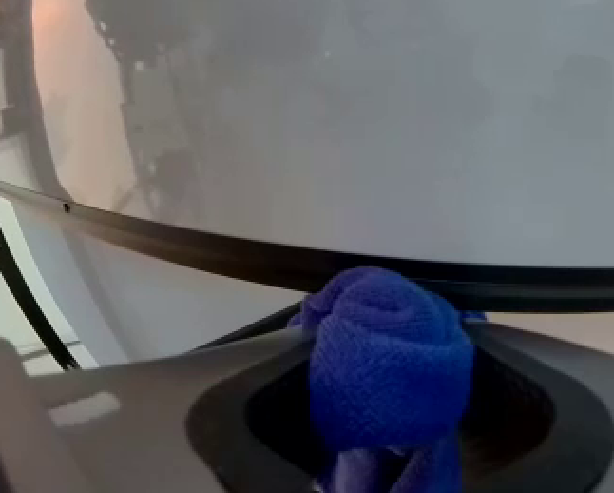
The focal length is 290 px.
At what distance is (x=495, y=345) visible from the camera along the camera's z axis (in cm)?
7.4

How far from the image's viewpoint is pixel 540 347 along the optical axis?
6.6 centimetres

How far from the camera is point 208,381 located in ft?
0.241

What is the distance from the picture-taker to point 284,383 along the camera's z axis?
0.079m

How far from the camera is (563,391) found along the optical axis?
4.9cm

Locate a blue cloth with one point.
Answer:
(388, 366)

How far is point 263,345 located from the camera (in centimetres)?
9.2

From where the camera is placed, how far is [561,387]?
5.0 cm
